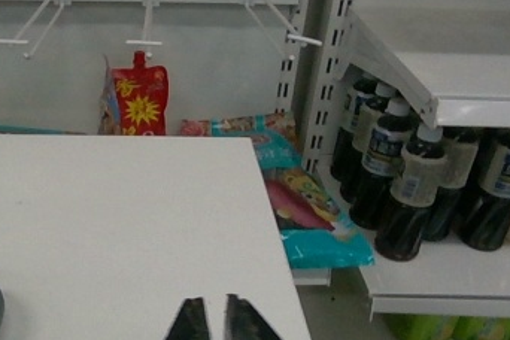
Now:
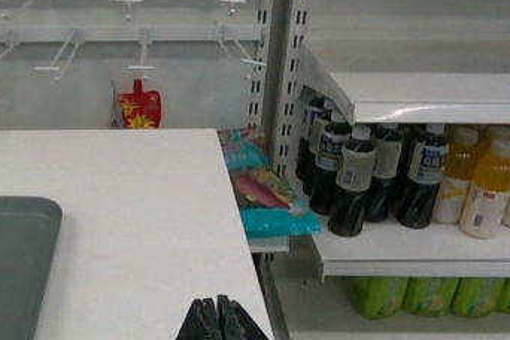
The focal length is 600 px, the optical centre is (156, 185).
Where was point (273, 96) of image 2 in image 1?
[308, 75]
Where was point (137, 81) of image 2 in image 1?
[139, 54]
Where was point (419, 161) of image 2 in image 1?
[500, 169]
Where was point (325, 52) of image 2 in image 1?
[383, 24]
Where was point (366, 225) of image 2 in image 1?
[423, 246]
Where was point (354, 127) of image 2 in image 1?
[425, 127]
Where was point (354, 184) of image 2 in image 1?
[415, 197]
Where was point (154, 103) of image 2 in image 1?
[159, 82]
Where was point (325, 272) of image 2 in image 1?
[374, 309]
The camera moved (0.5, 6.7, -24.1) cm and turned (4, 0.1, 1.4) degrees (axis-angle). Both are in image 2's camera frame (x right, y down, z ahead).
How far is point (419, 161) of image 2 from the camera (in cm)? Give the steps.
Same point in image 1: (500, 169)
Lens distortion: small
With the camera's turn undone = (500, 169) rotated by (-4, -0.1, -1.4) degrees = (499, 203)
Shift in x = 499 - 419 = 80 px
Pixels from centre = 499 - 156 = 343 px
Depth = (focal length * move right - pixels from centre * move ahead) / shift = (600 * 0.5 - 343 * (-24.1)) / 80 = (300 - (-8266.3)) / 80 = 8566.3 / 80 = 107.1 cm
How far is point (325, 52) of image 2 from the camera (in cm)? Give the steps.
Same point in image 1: (383, 24)
Lens distortion: small
With the camera's turn undone = (383, 24) rotated by (-4, -0.1, -1.4) degrees = (375, 63)
Shift in x = 375 - 325 = 50 px
Pixels from centre = 375 - 156 = 219 px
Depth = (focal length * move right - pixels from centre * move ahead) / shift = (600 * 0.5 - 219 * (-24.1)) / 50 = (300 - (-5277.9)) / 50 = 5577.9 / 50 = 111.6 cm
